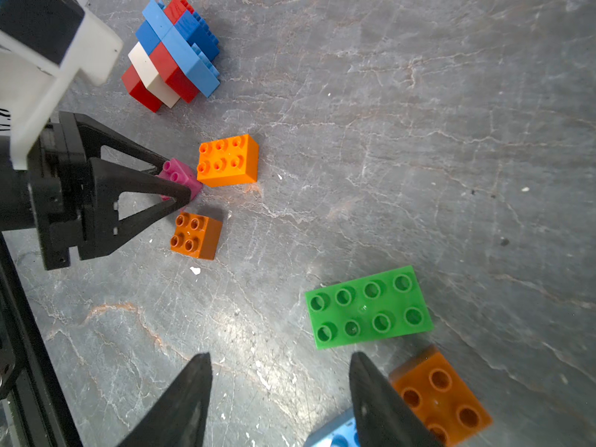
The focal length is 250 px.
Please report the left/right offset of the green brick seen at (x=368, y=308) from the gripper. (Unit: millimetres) 50 to the right
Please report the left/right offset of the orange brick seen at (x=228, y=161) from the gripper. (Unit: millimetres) 43 to the left
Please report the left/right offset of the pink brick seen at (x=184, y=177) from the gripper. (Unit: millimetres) 86 to the left
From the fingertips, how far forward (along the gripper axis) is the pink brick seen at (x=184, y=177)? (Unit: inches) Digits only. 6.1
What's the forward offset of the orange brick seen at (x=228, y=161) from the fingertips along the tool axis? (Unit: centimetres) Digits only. 13.9
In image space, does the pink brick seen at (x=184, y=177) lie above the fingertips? yes
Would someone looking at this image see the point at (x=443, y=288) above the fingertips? yes
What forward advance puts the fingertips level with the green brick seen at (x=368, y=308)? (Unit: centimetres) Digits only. 4.3
